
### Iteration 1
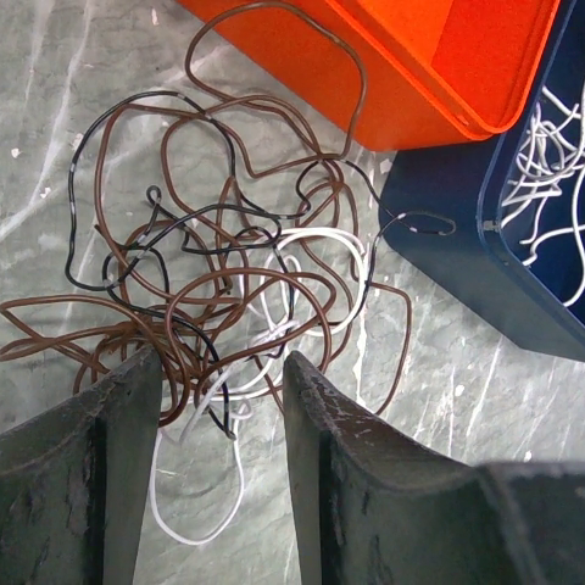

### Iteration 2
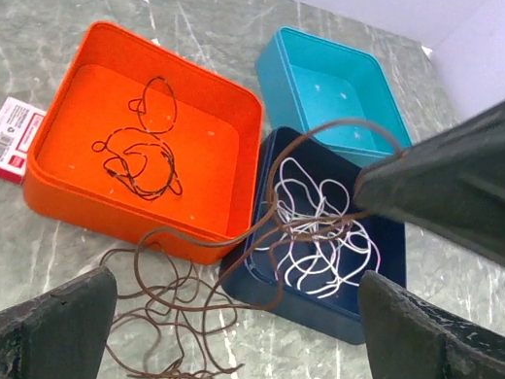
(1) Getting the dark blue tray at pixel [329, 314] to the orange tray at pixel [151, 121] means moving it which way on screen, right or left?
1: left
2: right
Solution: 1
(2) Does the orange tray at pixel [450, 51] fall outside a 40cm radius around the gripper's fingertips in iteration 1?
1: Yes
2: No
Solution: 2
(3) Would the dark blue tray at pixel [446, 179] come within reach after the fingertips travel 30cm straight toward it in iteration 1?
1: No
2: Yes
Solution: 2
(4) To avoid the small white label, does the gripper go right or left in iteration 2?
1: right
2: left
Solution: 1
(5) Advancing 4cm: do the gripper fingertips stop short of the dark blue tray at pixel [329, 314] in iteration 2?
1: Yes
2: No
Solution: 1
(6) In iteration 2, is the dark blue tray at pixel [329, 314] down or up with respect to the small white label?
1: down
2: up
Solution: 1
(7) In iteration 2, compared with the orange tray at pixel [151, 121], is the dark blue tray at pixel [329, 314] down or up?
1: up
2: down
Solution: 2
